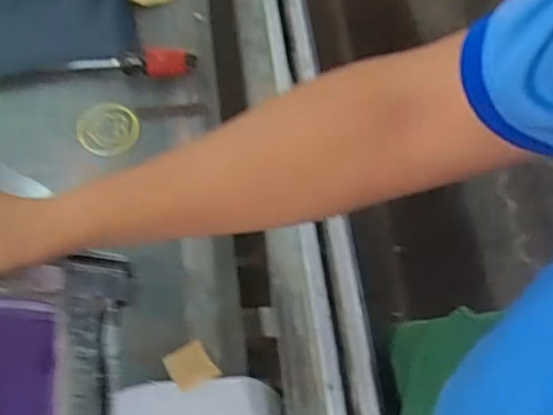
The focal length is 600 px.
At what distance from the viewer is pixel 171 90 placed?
820 mm

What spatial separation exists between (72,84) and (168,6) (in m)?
0.186

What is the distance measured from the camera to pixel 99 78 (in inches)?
32.99

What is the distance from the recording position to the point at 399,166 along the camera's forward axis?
1.228ft

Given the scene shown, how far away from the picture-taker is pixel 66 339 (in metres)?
0.416

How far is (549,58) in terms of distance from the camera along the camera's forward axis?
0.969 ft

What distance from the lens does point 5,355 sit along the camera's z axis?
15.90 inches

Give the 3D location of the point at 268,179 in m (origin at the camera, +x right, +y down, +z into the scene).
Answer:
(-0.007, -0.015, 0.379)

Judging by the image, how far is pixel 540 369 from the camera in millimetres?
338

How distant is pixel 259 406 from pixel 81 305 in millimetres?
287

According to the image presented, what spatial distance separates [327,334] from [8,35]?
24.52 inches

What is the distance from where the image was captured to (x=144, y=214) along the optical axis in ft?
1.252

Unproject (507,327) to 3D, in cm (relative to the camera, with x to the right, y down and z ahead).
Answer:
(13.6, 7.4, 37.3)

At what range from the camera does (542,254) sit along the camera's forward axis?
4.966ft

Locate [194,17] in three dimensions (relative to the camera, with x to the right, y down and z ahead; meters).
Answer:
(-0.124, -0.269, 0.910)
